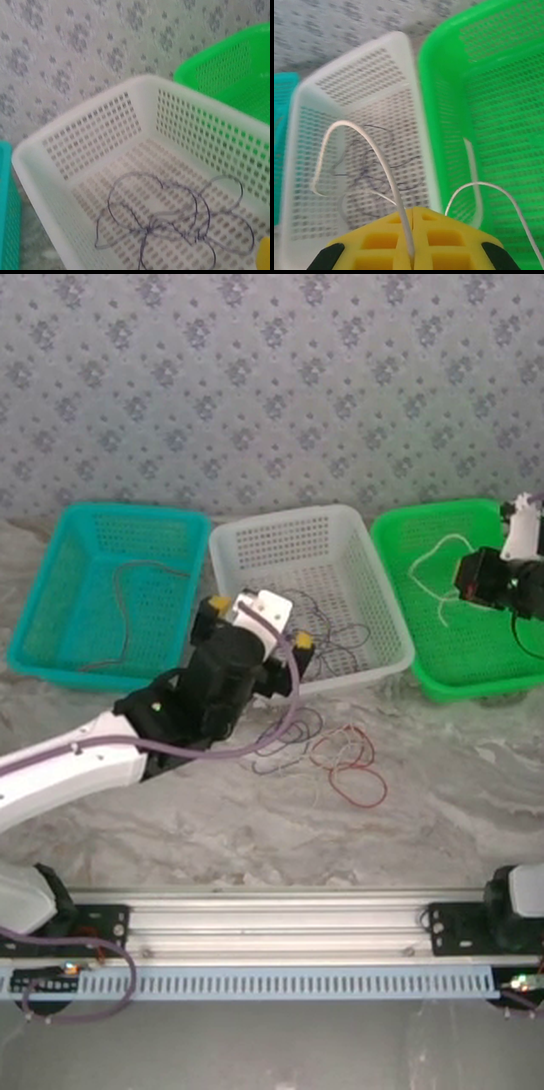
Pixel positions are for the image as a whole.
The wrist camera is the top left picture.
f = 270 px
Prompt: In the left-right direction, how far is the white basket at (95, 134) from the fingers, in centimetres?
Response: It comes to 4.4 cm to the left.

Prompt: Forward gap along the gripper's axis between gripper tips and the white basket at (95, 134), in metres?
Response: 0.344 m from the fingertips.

